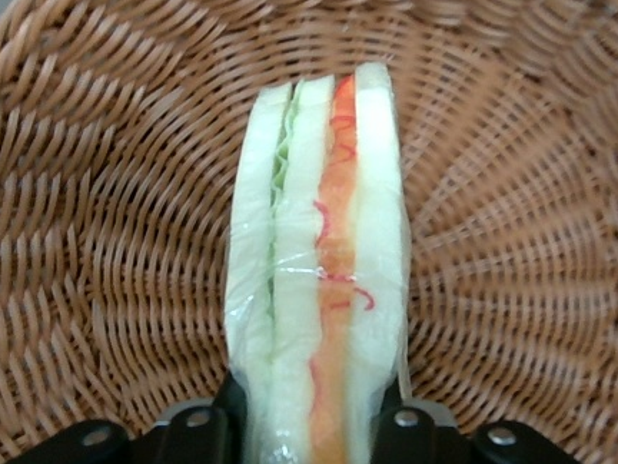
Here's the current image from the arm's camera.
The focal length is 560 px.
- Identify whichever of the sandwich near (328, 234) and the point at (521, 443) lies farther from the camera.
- I'd go with the sandwich near (328, 234).
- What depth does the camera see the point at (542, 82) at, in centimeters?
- It's 20.1 centimeters away.
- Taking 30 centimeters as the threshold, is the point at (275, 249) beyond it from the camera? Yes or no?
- No.
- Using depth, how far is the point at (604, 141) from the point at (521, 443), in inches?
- About 5.4 inches, straight-line.
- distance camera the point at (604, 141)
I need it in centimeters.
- Estimated at 19.6 centimeters.
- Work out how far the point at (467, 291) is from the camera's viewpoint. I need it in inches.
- 8.7 inches, roughly.
